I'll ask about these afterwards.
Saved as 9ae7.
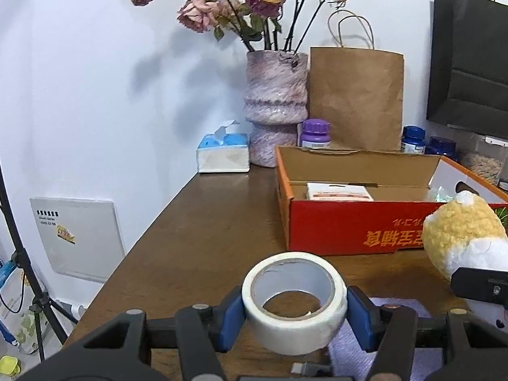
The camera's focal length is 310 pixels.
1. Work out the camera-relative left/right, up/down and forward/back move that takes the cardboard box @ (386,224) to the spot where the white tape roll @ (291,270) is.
Left: 10.3 centimeters / down: 2.1 centimeters / back: 17.3 centimeters
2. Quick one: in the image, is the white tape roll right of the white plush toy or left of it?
Left
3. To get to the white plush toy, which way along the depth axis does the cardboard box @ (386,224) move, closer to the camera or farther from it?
Closer
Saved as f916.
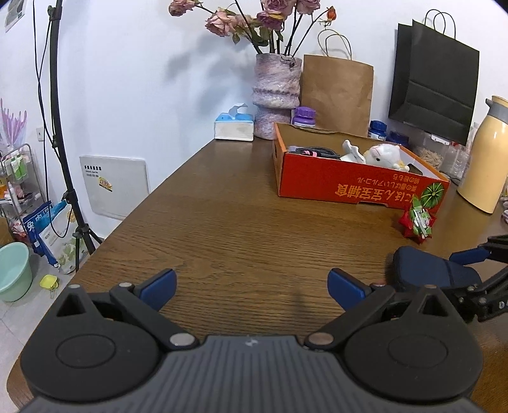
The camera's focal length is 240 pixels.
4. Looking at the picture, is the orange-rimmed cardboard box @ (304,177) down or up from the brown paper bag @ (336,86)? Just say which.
Down
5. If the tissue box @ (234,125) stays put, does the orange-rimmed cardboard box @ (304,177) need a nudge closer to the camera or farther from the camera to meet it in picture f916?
Farther
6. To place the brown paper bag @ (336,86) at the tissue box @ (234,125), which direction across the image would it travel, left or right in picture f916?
Left
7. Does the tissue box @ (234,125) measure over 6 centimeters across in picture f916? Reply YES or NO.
YES
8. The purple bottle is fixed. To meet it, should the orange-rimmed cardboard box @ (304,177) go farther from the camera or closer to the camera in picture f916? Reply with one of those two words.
Farther
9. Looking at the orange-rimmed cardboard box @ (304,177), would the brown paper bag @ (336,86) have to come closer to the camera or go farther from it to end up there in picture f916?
Closer
